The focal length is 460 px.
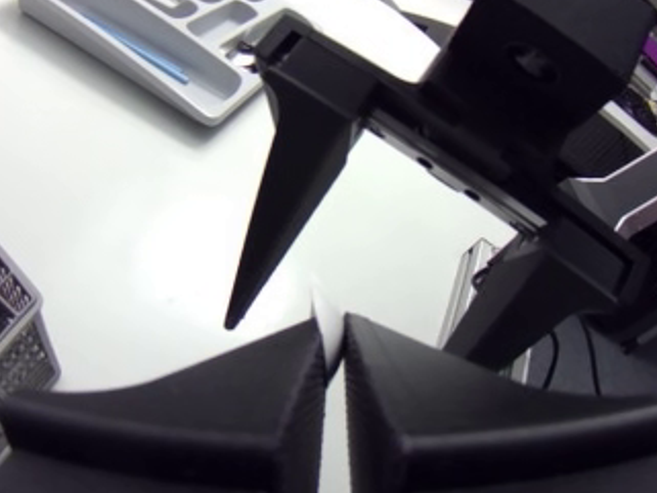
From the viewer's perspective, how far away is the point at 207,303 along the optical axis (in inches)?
14.08

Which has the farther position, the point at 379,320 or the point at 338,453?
the point at 379,320

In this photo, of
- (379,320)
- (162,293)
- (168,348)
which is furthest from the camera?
(379,320)

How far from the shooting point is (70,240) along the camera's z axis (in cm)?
33.5

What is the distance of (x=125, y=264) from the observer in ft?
1.14

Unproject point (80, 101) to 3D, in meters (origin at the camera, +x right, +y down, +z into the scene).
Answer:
(-0.256, -0.144, 0.411)

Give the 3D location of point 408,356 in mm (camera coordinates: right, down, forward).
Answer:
(14, 19, 79)

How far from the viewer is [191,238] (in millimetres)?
384

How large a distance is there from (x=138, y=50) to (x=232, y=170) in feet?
0.67

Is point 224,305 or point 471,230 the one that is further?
point 471,230

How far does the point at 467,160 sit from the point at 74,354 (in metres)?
0.29

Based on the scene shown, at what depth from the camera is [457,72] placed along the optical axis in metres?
0.13

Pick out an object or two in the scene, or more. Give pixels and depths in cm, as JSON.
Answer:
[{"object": "grey drawer organizer", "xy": [101, 56], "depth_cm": 43.6}, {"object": "table", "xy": [119, 209], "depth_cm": 36.8}]

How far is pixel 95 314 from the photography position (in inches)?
12.36

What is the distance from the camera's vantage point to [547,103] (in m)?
0.12

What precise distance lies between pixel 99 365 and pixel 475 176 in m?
0.28

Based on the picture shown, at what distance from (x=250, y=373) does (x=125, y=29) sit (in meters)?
0.55

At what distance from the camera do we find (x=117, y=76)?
44.7cm
